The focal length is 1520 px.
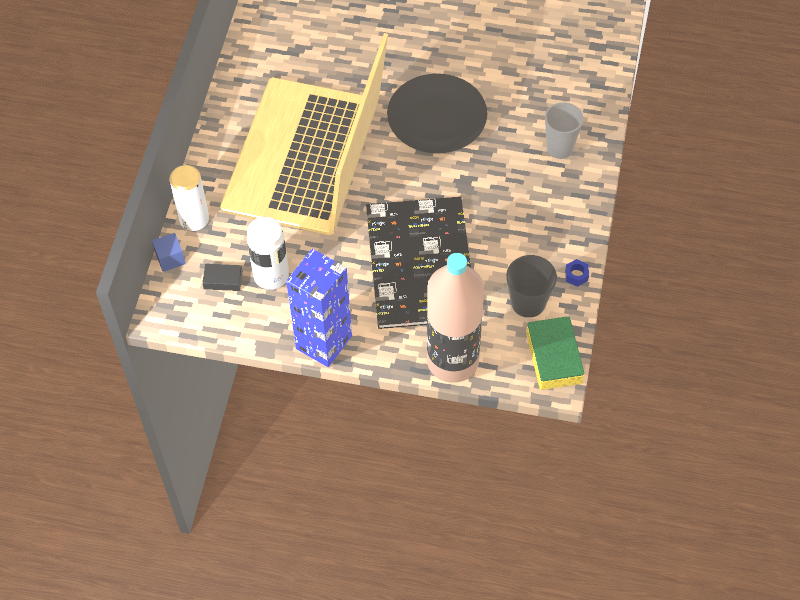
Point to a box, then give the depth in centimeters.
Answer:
(320,307), 239.3 centimeters

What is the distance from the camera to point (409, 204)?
106.90 inches

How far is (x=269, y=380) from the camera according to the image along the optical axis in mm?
3525

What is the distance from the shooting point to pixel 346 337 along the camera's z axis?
2.570 metres

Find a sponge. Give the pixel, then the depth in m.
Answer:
(555,353), 2.530 m

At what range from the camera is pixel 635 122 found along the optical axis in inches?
153.33

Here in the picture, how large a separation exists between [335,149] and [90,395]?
106.5 centimetres

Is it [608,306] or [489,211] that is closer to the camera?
[489,211]

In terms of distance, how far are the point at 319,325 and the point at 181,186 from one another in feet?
1.201

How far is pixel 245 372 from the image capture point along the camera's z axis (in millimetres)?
3537

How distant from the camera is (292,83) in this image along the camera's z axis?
2859mm

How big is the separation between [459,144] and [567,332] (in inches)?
17.39

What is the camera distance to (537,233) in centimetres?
269.6

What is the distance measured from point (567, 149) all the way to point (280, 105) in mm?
539

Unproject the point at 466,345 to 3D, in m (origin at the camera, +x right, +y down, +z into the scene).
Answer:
(0.107, 0.073, 2.444)

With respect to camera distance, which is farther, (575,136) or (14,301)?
(14,301)

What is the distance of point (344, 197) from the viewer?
2.708 metres

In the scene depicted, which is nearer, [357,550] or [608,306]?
[357,550]

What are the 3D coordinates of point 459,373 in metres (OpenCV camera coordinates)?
(0.098, 0.122, 2.520)
